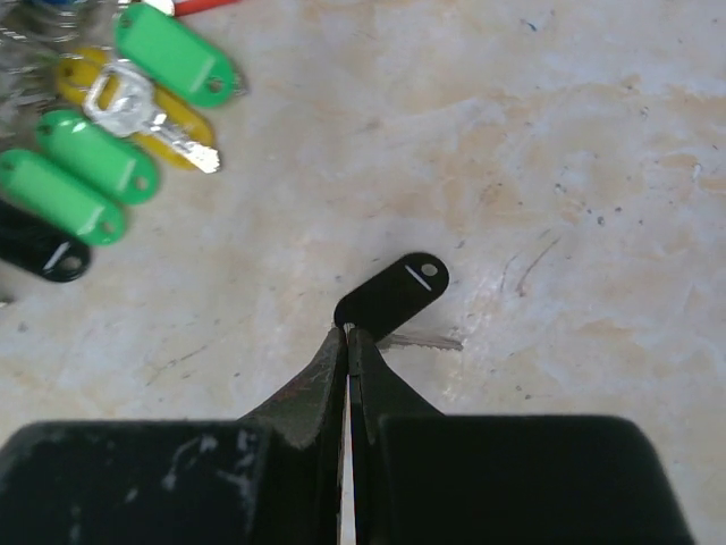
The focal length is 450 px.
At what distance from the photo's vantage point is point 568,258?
0.174 meters

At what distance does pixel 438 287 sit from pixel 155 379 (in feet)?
0.413

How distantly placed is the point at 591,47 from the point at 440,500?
186 mm

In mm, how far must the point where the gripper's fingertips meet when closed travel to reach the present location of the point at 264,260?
55

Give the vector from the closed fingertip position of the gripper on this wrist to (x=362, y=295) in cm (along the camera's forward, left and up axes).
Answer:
(2.0, -0.4, 1.3)

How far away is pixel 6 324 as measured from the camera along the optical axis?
0.190 metres

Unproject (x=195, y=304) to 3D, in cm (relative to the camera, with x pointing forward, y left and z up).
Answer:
(18.4, 6.9, -1.2)

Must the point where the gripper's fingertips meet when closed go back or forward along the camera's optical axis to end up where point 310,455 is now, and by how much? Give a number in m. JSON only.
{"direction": "back", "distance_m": 0.104}

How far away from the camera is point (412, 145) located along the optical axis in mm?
172

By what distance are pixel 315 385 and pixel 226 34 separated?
0.145 m

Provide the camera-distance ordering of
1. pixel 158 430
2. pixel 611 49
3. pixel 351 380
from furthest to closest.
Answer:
pixel 611 49 > pixel 351 380 > pixel 158 430

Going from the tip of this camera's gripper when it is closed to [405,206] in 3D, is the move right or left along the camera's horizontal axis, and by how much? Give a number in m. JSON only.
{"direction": "right", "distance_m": 0.020}

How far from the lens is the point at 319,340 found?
18.4 centimetres

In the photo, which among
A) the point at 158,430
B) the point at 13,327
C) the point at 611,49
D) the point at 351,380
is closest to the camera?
the point at 158,430

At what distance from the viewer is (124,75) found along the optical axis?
6.59 inches

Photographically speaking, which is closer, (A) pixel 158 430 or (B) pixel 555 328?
(A) pixel 158 430

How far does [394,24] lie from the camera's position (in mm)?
166

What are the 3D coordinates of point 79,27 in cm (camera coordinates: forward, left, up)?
(17.2, 11.0, 9.7)

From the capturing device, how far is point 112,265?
184 millimetres

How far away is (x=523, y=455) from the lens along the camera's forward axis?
0.032m

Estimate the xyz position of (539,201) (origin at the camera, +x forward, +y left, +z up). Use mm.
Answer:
(172, -69, 29)

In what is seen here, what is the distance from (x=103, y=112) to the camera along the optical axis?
17.0 cm

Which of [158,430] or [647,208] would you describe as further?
[647,208]

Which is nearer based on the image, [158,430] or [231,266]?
[158,430]

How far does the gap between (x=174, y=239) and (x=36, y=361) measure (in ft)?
0.275

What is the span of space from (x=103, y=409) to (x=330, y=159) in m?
0.146

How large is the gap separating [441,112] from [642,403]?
0.143 metres
